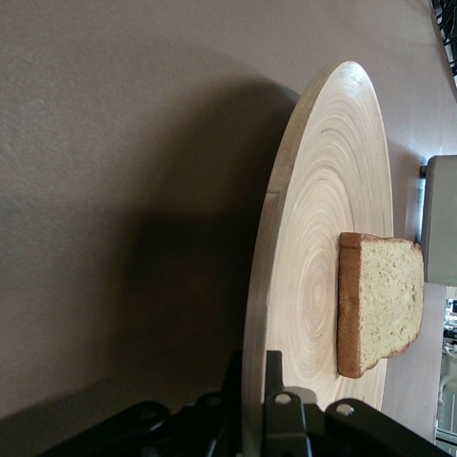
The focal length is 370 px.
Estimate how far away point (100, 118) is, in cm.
13.6
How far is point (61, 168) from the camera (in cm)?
12.5
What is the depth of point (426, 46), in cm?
69.3
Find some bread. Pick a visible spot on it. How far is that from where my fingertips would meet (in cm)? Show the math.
Where the fingertips would meet: pixel (257, 372), depth: about 16.4 cm
Bread: pixel (380, 280), depth: about 31.5 cm
Forward = object depth - fingertip depth = 31.5 - 16.4 = 15.1 cm
Right of the fingertips: about 9.5 cm
Down from the fingertips: about -2.1 cm
Distance = sqrt(forward^2 + right^2 + down^2) = sqrt(15.1^2 + 9.5^2 + (-2.1)^2) = 18.0 cm
